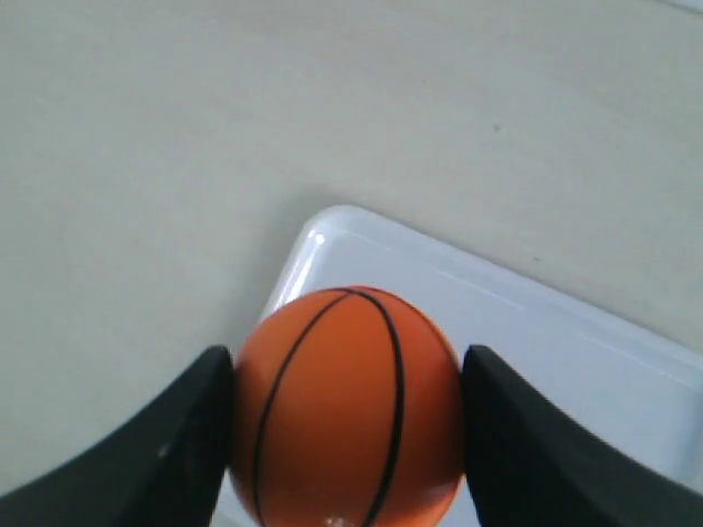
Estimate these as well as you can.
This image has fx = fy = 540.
Out of the ball at 347,407 and the spot at pixel 33,232, closest to the camera is the ball at 347,407.
The distance from the camera to the spot at pixel 509,504 comes out to four inches.
Comparing the spot at pixel 191,438 and the spot at pixel 564,208, the more distant object is the spot at pixel 564,208.
The range from the camera to the spot at pixel 545,264 is thirteen inches.
In camera coordinates, the spot at pixel 95,409 has a depth of fifteen inches.
The distance from the camera to the spot at pixel 394,262 comes out to thirteen inches.
